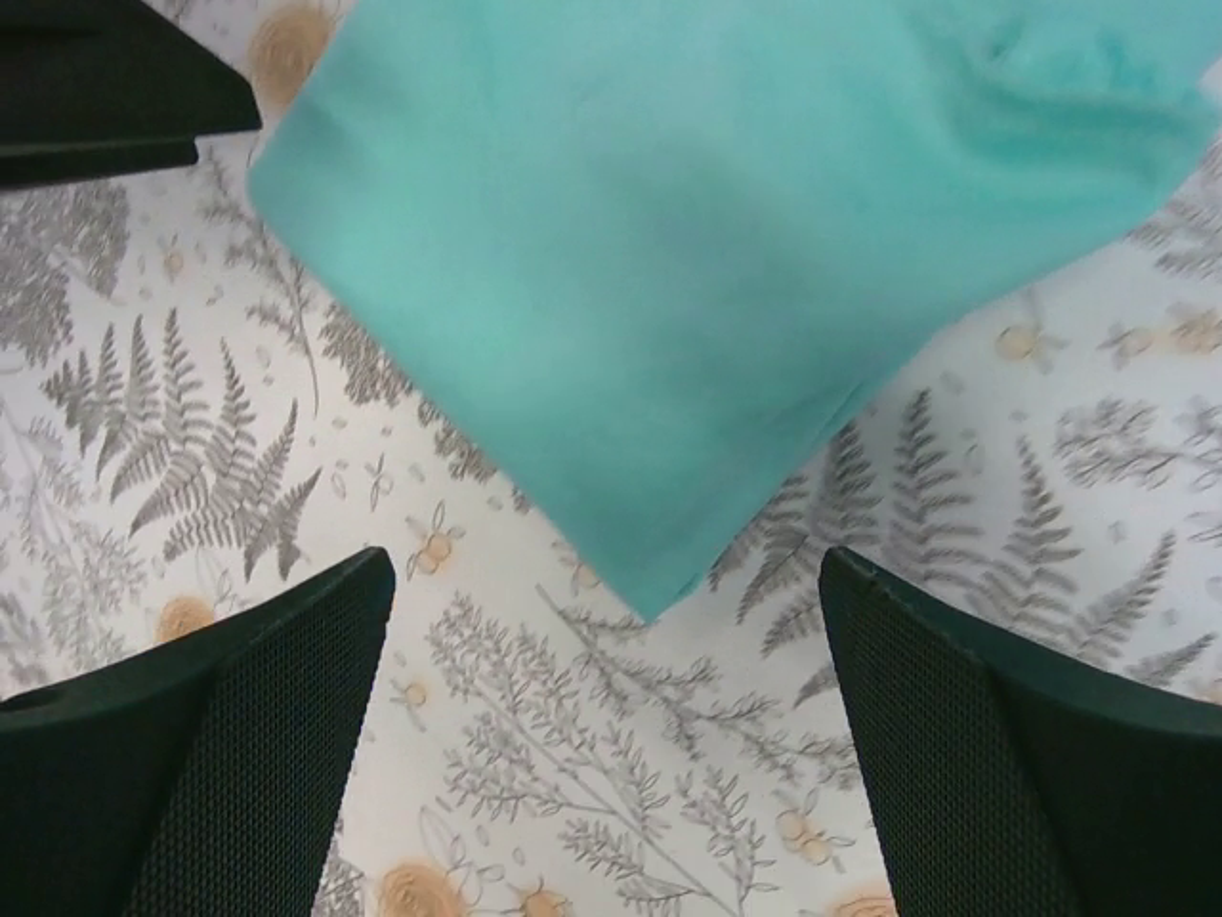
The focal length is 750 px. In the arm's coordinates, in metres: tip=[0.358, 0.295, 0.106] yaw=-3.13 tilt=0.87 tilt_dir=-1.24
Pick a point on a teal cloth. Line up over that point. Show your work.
Teal cloth: pixel (646, 234)
Going straight down, the gripper lands at: (707, 513)
Gap right in the picture ~ -0.017 m
Gap up in the picture ~ 0.083 m
Picture right, in the arm's axes = (cos(yaw), sin(yaw)) = (cos(-3.13), sin(-3.13)) = (-1.000, -0.012)
Picture up, in the arm's axes = (-sin(yaw), cos(yaw)) = (0.012, -1.000)
Move = gap right * picture right + gap up * picture up = -0.017 * (-1.000, -0.012) + 0.083 * (0.012, -1.000) = (0.018, -0.083) m
Target = tip + move = (0.358, 0.295) + (0.018, -0.083) = (0.376, 0.212) m
Distance to move = sqrt(0.018**2 + (-0.083)**2) = 0.085 m
Lined up to begin with (within 0.02 m)? 0.085 >= 0.02, so no
